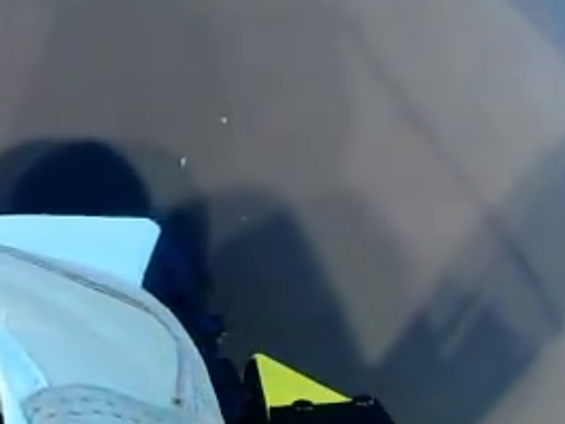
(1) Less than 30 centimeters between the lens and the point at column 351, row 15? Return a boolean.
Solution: true
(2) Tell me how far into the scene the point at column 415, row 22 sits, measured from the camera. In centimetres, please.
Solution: Looks like 20.9 centimeters.
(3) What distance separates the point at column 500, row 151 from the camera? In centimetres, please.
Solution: The depth is 22.5 centimeters.
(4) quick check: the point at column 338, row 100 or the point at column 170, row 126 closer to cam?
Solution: The point at column 170, row 126 is closest.
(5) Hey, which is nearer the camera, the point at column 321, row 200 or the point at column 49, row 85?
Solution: The nearer one is the point at column 49, row 85.
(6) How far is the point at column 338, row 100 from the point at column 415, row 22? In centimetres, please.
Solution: About 6.9 centimeters apart.
